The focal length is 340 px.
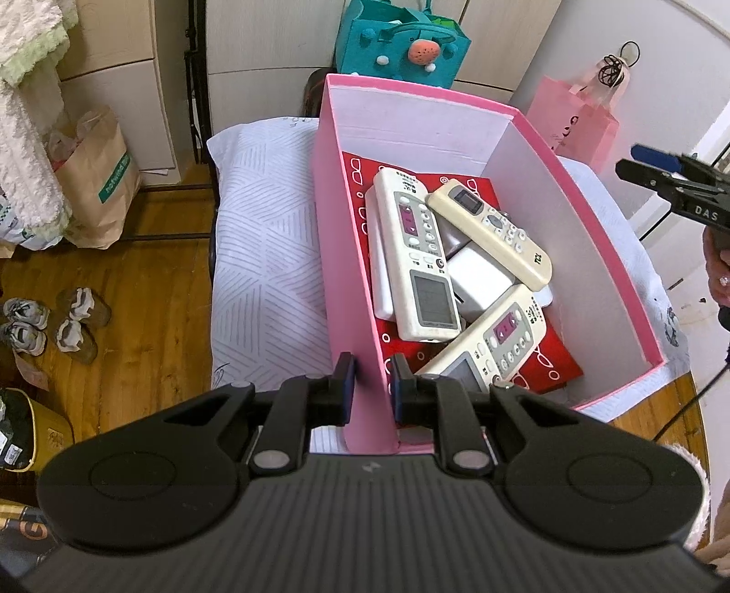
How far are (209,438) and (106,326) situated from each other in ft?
3.576

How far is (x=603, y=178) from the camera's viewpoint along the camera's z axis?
778 millimetres

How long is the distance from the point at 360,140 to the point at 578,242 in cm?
22.3

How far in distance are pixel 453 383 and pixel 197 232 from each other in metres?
1.140

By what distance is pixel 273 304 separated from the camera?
249 mm

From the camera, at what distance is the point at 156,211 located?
104.7cm

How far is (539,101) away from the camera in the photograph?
0.861m

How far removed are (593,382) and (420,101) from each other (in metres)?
0.293

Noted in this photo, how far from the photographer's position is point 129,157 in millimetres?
786

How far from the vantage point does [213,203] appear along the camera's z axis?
44.03 inches

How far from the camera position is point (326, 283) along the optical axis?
24.2 centimetres

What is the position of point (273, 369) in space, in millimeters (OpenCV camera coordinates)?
(-66, 60, 223)

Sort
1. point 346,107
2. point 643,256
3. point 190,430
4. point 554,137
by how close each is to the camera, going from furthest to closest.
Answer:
1. point 554,137
2. point 643,256
3. point 346,107
4. point 190,430

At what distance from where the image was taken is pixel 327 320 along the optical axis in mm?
240

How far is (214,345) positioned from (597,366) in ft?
0.980

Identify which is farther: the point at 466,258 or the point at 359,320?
the point at 466,258

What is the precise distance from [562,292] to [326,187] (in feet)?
0.713

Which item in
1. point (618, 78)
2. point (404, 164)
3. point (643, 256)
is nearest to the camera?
point (404, 164)

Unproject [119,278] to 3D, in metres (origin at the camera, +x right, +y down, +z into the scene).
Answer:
(-0.820, -0.012, 0.904)

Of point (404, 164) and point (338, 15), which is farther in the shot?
point (338, 15)

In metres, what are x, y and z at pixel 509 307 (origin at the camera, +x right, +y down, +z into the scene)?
(0.107, 0.019, 0.242)

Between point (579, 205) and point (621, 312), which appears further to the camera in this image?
point (579, 205)

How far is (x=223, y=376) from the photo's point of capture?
21.6 cm
